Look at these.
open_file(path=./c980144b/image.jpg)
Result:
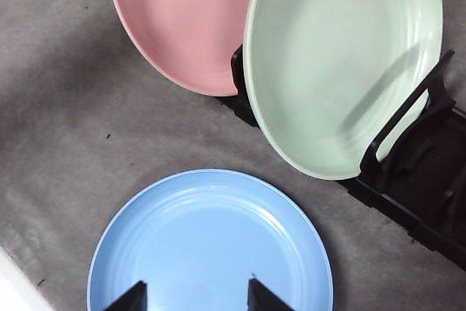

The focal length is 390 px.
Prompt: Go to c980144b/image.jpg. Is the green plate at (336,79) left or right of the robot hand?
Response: Right, that's it.

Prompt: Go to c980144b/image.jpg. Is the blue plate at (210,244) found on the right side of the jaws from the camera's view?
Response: Yes.

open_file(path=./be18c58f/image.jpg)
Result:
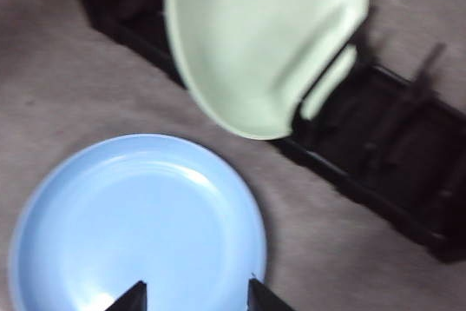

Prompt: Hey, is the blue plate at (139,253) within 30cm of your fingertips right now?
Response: Yes.

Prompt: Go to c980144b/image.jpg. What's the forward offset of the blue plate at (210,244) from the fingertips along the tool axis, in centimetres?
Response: The blue plate at (210,244): 20.6cm.

